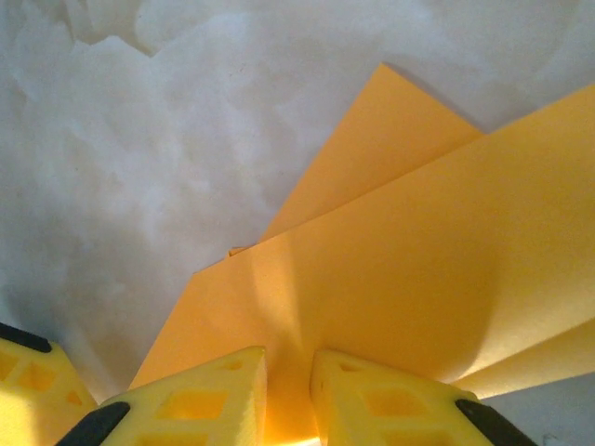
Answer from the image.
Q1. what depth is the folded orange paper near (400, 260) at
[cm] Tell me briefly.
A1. Looking through the camera, the folded orange paper near (400, 260) is about 7.9 centimeters away.

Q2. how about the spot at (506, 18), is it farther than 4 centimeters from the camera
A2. Yes

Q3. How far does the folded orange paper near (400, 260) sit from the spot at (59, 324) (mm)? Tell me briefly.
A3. Straight-line distance, the spot at (59, 324) to the folded orange paper near (400, 260): 137 millimeters.

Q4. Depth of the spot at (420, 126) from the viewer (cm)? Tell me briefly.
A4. The camera is separated from the spot at (420, 126) by 7.3 centimeters.

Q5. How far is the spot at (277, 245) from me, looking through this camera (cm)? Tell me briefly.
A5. The distance from the camera to the spot at (277, 245) is 9.2 centimeters.

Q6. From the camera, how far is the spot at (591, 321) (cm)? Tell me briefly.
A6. The spot at (591, 321) has a depth from the camera of 6.5 centimeters.

